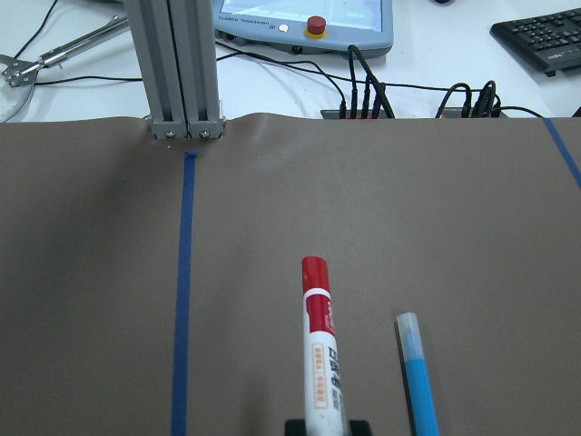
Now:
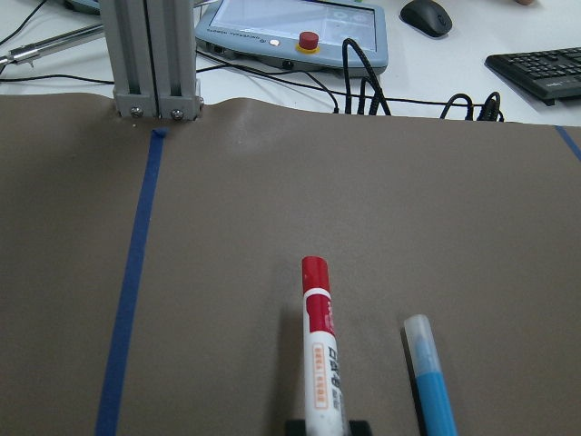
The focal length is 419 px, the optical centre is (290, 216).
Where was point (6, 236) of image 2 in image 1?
[83, 257]
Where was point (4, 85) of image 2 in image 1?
[39, 89]
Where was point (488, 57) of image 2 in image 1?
[494, 25]
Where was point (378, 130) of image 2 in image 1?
[379, 135]
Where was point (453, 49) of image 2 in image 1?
[459, 17]
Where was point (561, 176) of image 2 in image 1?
[542, 172]
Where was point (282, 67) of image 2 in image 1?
[292, 51]
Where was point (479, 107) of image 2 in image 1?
[478, 92]
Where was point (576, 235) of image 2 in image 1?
[548, 230]
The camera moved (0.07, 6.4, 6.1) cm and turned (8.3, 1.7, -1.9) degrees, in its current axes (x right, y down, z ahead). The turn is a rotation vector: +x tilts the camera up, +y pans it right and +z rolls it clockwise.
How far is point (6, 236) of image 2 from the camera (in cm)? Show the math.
Match in image 1: (83, 257)
Lens distortion: small
Without the rotation = (83, 257) rotated by (-8.3, -1.7, 1.9) degrees = (60, 313)
Shift in y = 313 − 236 = 77 px
Pixels from centre = 313 − 216 = 97 px
Depth = (focal length × move down − pixels from centre × move ahead) / shift = (419 × 6.4 − 97 × 6.1) / 77 = (2681.6 − 591.7) / 77 = 2089.9 / 77 = 27.1 cm
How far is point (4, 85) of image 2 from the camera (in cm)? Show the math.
Match in image 1: (39, 89)
Lens distortion: small
Without the rotation = (39, 89) rotated by (-8.3, -1.7, 1.9) degrees = (34, 143)
Shift in y = 143 − 85 = 58 px
Pixels from centre = 143 − 216 = -73 px
Depth = (focal length × move down − pixels from centre × move ahead) / shift = (419 × 6.4 − (-73) × 6.1) / 58 = (2681.6 − (-445.3)) / 58 = 3126.9 / 58 = 53.9 cm
